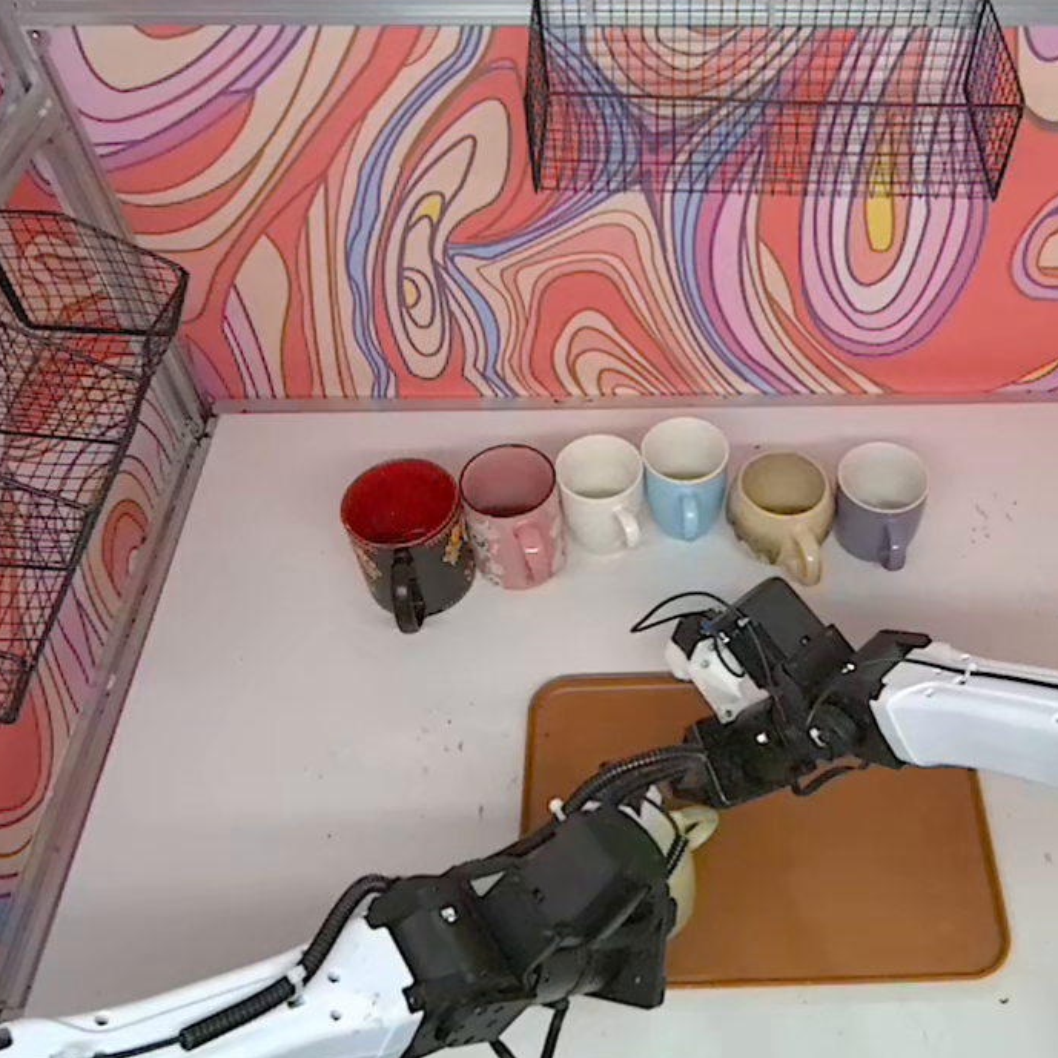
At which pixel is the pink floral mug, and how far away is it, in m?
(509, 509), 1.004 m
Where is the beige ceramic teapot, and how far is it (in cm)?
(782, 493), 111.0 cm
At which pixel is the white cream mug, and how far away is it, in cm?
(598, 473), 107.1 cm
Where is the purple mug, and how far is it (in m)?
(879, 498), 1.108 m
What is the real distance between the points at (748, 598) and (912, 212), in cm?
51.9
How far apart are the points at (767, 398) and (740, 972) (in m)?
0.642
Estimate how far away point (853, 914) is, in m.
0.871
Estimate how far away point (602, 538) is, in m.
1.053
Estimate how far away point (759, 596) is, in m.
0.764
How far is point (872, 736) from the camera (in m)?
0.694
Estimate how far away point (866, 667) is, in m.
0.712
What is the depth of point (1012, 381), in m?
1.265
